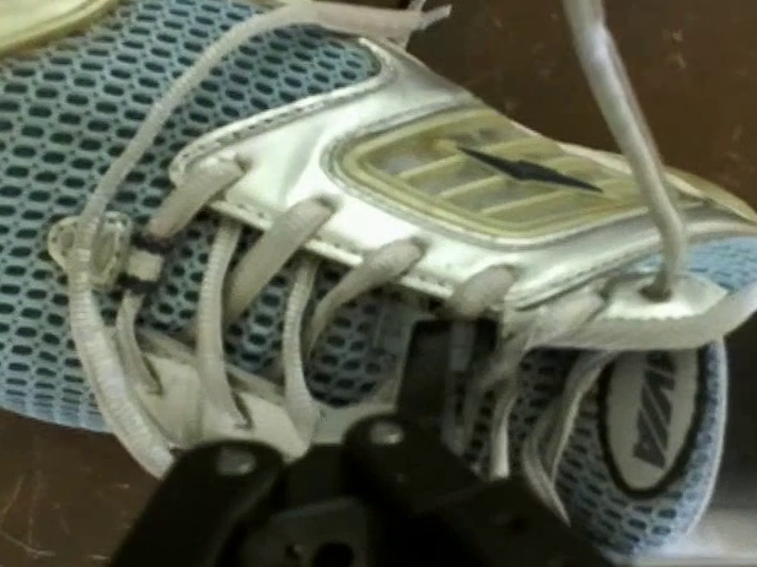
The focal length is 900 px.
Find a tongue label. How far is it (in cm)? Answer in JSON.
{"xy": [650, 392], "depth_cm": 17.0}
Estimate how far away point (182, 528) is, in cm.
9.8
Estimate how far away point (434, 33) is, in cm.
24.9
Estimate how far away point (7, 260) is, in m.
0.166
